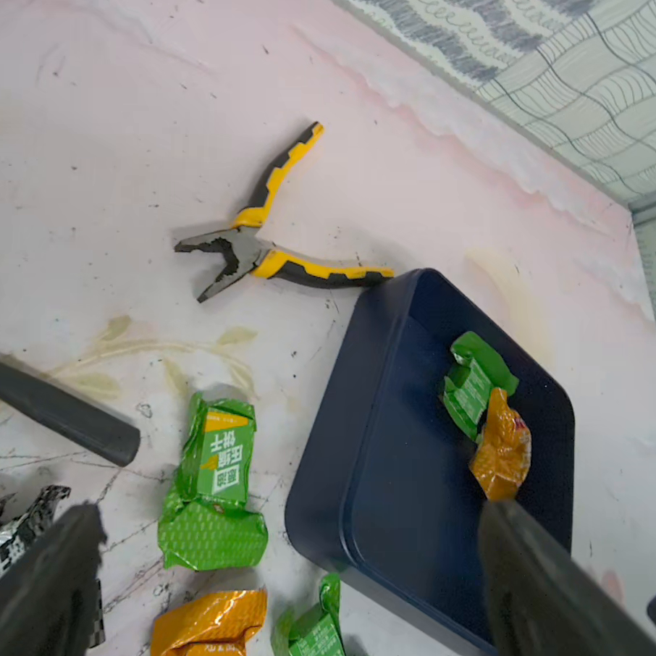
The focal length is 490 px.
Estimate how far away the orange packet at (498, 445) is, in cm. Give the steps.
Real span ≈ 3.9 cm
Edges: (480, 440), (530, 454)
Apparent span = √((530 − 480)² + (454 − 440)²) = 52 px
Distance from the camera = focal length × real span / apparent span = 490 × 3.9 / 52 = 36.8 cm
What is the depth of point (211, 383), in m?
0.290
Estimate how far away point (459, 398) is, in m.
0.373
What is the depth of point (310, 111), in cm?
41.4
